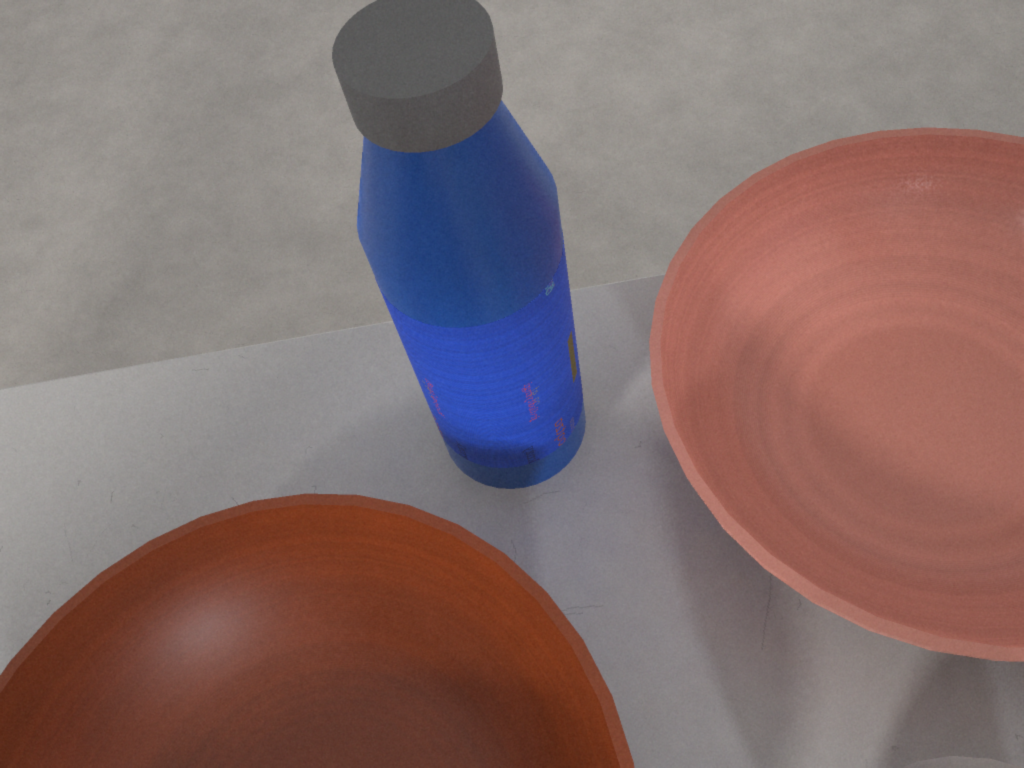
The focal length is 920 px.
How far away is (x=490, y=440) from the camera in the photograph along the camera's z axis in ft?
0.831

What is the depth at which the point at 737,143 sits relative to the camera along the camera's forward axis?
132.9 cm

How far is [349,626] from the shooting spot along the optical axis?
25.1 centimetres

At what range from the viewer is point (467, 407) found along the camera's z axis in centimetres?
23.9

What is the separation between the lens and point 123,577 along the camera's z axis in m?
0.231

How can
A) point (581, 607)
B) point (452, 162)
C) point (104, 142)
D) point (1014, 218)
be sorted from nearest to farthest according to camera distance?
point (452, 162) → point (581, 607) → point (1014, 218) → point (104, 142)

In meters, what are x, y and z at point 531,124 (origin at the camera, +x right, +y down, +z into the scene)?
(0.030, -0.397, 1.403)

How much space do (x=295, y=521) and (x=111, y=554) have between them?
0.087 m

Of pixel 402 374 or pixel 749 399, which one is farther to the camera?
pixel 402 374

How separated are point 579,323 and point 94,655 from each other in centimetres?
17.4

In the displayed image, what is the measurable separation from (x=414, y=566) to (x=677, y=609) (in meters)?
0.075

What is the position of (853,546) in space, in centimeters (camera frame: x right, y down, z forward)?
(9.3, 4.4, 25.1)

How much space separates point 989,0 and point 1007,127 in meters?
0.272

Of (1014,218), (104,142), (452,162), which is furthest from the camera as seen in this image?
(104,142)

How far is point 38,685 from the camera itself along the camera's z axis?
22.6cm

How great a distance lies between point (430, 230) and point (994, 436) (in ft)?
0.594

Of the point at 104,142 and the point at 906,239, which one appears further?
the point at 104,142

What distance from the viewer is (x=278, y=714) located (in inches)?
9.83

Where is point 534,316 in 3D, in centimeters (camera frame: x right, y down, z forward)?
(0.5, -1.6, 21.2)

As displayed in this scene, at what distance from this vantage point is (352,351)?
315mm

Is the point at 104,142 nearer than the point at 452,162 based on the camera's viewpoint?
No

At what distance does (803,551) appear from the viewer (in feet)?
0.798

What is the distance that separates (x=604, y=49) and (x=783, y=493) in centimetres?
133.7
